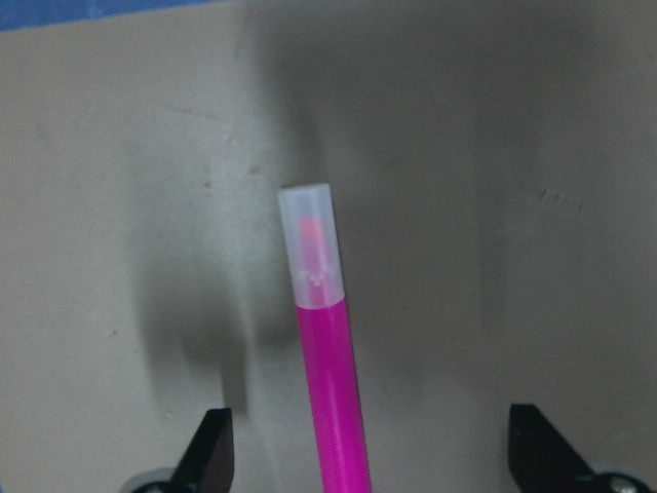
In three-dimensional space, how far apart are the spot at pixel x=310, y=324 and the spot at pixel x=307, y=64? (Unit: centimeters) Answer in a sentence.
The spot at pixel x=307, y=64 lies at a distance from the spot at pixel x=310, y=324 of about 8 centimeters.
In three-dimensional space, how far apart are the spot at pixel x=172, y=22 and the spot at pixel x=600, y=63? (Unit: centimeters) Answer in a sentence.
The spot at pixel x=600, y=63 lies at a distance from the spot at pixel x=172, y=22 of about 13 centimeters.
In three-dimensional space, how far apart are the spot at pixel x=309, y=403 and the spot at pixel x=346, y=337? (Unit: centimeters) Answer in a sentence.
The spot at pixel x=346, y=337 lies at a distance from the spot at pixel x=309, y=403 of about 3 centimeters.
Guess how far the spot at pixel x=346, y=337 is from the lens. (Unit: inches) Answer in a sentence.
From the lens, the spot at pixel x=346, y=337 is about 6 inches away.
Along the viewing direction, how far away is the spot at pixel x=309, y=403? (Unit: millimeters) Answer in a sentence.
The spot at pixel x=309, y=403 appears at a camera distance of 160 millimeters.
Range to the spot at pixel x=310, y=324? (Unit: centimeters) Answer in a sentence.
The range from the camera to the spot at pixel x=310, y=324 is 14 centimeters.
